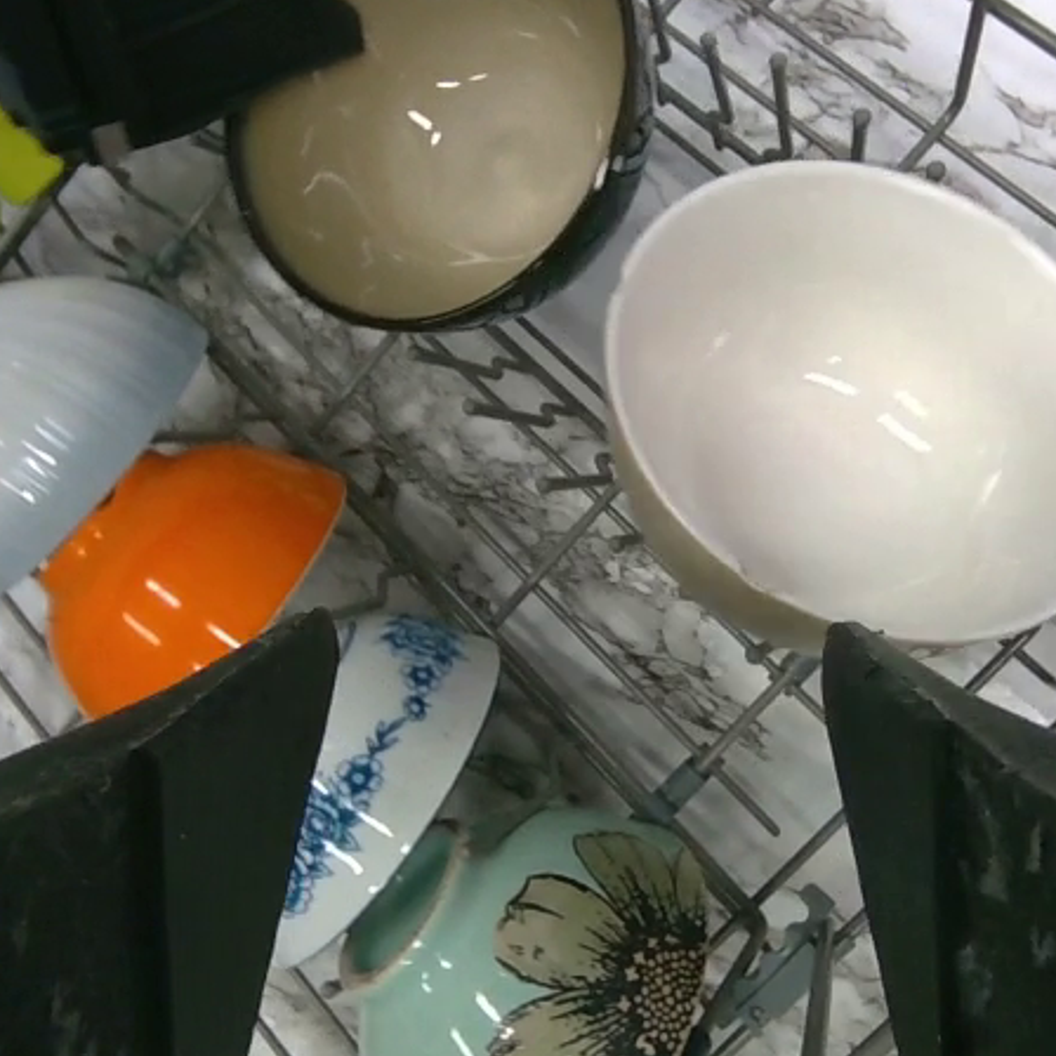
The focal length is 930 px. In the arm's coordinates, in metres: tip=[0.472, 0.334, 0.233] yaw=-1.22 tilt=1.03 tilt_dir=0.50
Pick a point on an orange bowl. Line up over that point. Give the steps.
Orange bowl: pixel (189, 562)
Spot straight below the gripper: (737, 648)
Error right in the picture ≈ -0.148 m
Error up in the picture ≈ 0.027 m
Picture right, in the arm's axes = (cos(yaw), sin(yaw)) = (cos(-1.22), sin(-1.22)) = (0.344, -0.939)
Picture up, in the arm's axes = (-sin(yaw), cos(yaw)) = (0.939, 0.344)
Move = error right · picture right + error up · picture up = -0.148 · (0.344, -0.939) + 0.027 · (0.939, 0.344) = (-0.026, 0.148) m
Target = tip + move = (0.472, 0.334) + (-0.026, 0.148) = (0.446, 0.482) m
Distance to move = √((-0.026)² + 0.148²) = 0.150 m
Lined up already (within 0.02 m)? 0.150 ≥ 0.02, so no
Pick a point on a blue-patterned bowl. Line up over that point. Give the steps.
Blue-patterned bowl: pixel (413, 691)
Spot straight below the gripper: (737, 648)
Error right in the picture ≈ -0.079 m
Error up in the picture ≈ -0.012 m
Picture right, in the arm's axes = (cos(yaw), sin(yaw)) = (cos(-1.22), sin(-1.22)) = (0.344, -0.939)
Picture up, in the arm's axes = (-sin(yaw), cos(yaw)) = (0.939, 0.344)
Move = error right · picture right + error up · picture up = -0.079 · (0.344, -0.939) + (-0.012) · (0.939, 0.344) = (-0.038, 0.070) m
Target = tip + move = (0.472, 0.334) + (-0.038, 0.070) = (0.434, 0.404) m
Distance to move = √((-0.038)² + 0.070²) = 0.080 m
Lined up already (within 0.02 m)? 0.080 ≥ 0.02, so no
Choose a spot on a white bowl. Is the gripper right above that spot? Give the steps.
White bowl: pixel (36, 385)
Spot straight below the gripper: (737, 648)
Error right in the picture ≈ -0.194 m
Error up in the picture ≈ 0.082 m
Picture right, in the arm's axes = (cos(yaw), sin(yaw)) = (cos(-1.22), sin(-1.22)) = (0.344, -0.939)
Picture up, in the arm's axes = (-sin(yaw), cos(yaw)) = (0.939, 0.344)
Move = error right · picture right + error up · picture up = -0.194 · (0.344, -0.939) + 0.082 · (0.939, 0.344) = (0.010, 0.210) m
Target = tip + move = (0.472, 0.334) + (0.010, 0.210) = (0.482, 0.544) m
Distance to move = √(0.010² + 0.210²) = 0.210 m
Lined up (within 0.02 m)? 0.210 ≥ 0.02, so no
